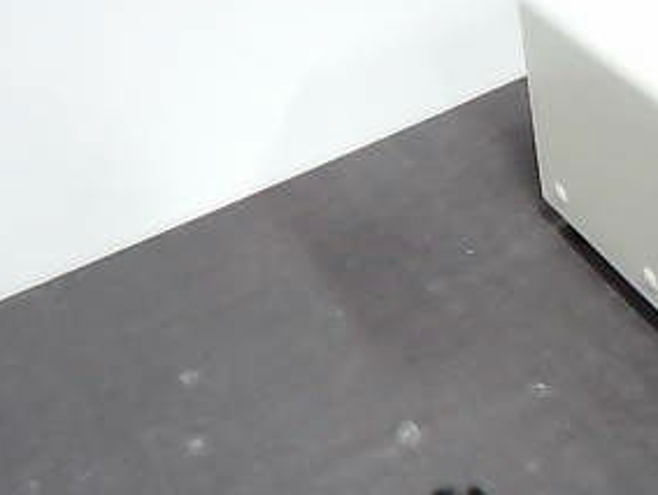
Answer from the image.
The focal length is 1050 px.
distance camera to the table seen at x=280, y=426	28.5 in
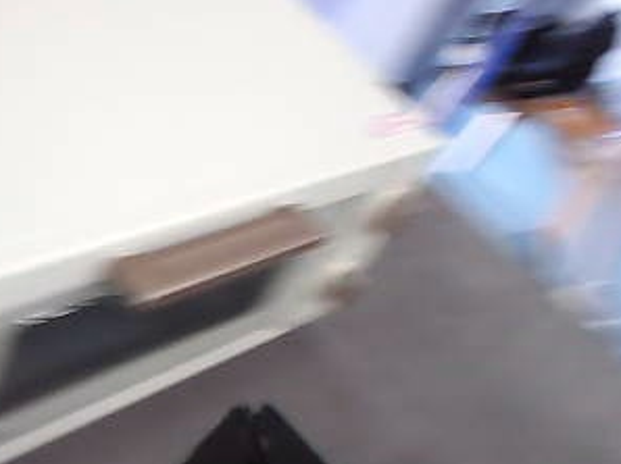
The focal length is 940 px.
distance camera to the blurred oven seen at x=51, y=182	16.2 in
